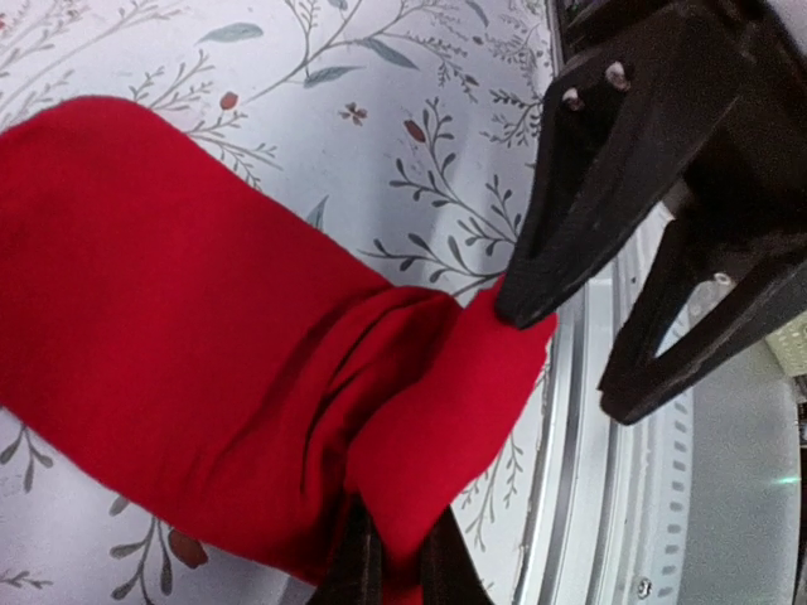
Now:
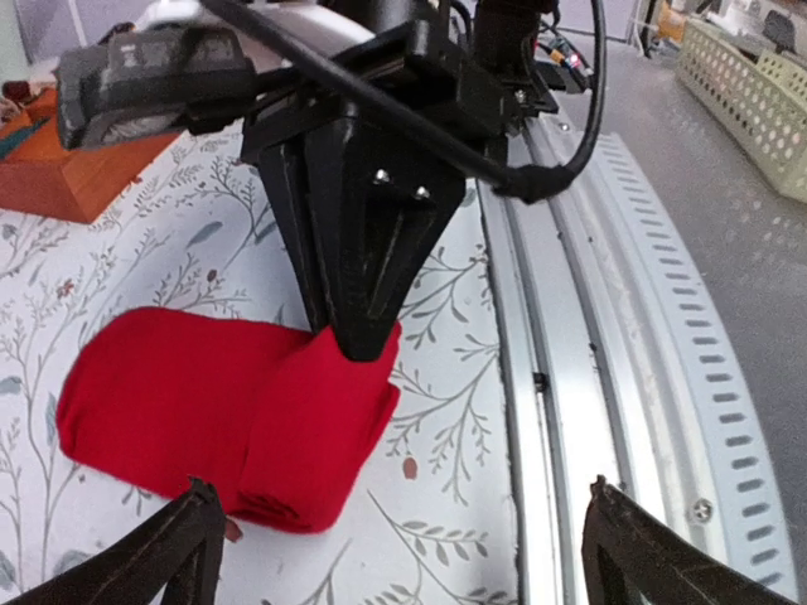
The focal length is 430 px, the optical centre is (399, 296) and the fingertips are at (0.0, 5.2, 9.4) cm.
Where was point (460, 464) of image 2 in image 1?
[489, 502]
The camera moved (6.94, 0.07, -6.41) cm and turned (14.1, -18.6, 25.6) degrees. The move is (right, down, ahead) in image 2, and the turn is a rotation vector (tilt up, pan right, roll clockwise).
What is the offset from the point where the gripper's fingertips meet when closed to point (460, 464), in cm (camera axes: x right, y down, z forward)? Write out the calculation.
Match in image 1: (489, 502)
Lens distortion: large, but it mostly cancels out here
With the camera's turn undone = (489, 502) rotated by (-14.1, 18.6, -25.6) degrees = (827, 584)
Shift in x = 827 - 460 = 367 px
Pixels from centre = 827 - 399 = 428 px
Depth = (focal length * move right - pixels from centre * move ahead) / shift = (430 * 6.94 - 428 * (-6.41)) / 367 = (2984.2 - (-2743.48)) / 367 = 5727.68 / 367 = 15.6 cm
Right of the camera ~ 2.4 cm
Down from the camera ~ 6.5 cm
Offset = (right, down, depth) - fingertips = (2.4, 6.5, 15.6) - (0.0, 5.2, 9.4) = (2.4, 1.3, 6.2) cm
Would the fingertips close on that exact spot? no
